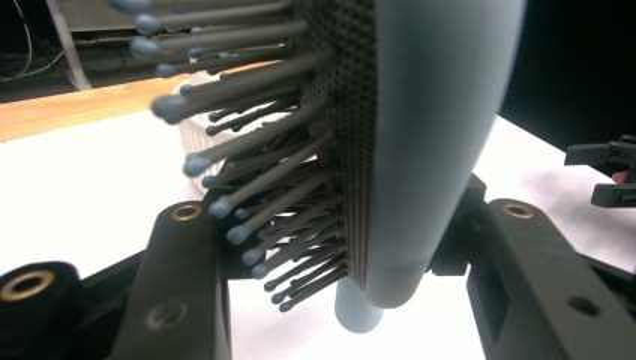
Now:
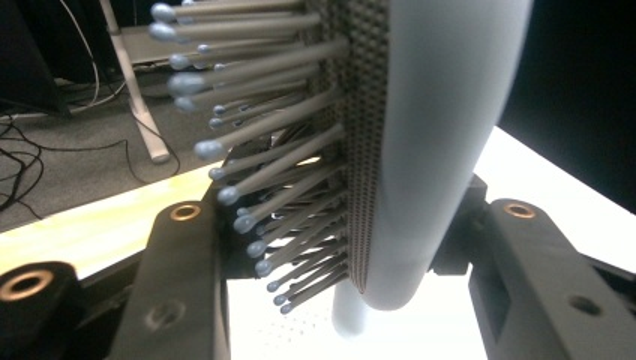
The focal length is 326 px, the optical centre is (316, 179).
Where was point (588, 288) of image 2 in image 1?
on the gripper
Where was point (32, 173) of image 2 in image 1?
out of view
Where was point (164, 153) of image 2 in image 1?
hidden
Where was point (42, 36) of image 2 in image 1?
out of view
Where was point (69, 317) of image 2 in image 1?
on the gripper
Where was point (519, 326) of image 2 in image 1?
on the gripper
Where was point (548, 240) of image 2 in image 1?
on the gripper
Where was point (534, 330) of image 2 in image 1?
on the gripper
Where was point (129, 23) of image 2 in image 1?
out of view
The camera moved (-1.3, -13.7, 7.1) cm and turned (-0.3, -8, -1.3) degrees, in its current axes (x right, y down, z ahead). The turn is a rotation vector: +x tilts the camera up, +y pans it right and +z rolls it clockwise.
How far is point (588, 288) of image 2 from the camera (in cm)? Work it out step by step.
Same point in image 1: it moves with the camera, so can't triangulate
Depth by eye ≈ 5.6 cm
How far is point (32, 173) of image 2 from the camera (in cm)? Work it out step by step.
Same point in image 1: out of view, so can't triangulate
Depth by eye ≈ 118.0 cm
